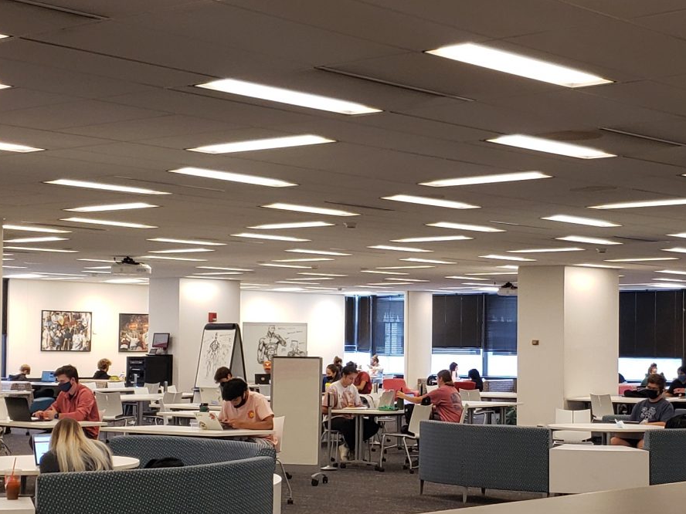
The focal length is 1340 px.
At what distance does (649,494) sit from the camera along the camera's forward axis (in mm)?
4374

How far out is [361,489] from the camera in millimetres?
13760

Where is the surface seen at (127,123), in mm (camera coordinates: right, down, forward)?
(-1327, -816, 8446)

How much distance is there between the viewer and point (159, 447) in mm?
10240

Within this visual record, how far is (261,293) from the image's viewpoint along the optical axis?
1216 inches

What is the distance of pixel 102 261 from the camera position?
21729 mm

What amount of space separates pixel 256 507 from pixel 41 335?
68.0ft

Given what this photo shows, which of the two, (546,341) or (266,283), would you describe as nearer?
(546,341)

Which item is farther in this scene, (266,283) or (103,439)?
(266,283)

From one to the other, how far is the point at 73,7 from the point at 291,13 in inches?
34.9

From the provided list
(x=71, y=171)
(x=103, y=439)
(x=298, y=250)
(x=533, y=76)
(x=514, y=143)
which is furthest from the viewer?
(x=298, y=250)

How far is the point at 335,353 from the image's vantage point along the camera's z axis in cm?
3267

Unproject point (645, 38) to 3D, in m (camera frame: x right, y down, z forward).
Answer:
(1.35, -0.97, 5.97)

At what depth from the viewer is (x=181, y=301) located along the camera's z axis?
83.9ft

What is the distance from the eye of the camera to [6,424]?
13.3 m

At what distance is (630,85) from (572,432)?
821 centimetres

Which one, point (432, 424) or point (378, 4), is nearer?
point (378, 4)

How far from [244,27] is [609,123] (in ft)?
9.95

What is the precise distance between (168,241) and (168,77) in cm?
1058

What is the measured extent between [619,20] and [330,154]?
415 cm

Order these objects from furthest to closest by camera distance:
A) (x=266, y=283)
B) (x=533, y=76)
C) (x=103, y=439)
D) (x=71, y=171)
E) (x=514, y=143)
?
1. (x=266, y=283)
2. (x=103, y=439)
3. (x=71, y=171)
4. (x=514, y=143)
5. (x=533, y=76)

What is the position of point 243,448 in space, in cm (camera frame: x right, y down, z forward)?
(-71, 138, 961)

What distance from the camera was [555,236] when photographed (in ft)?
51.9
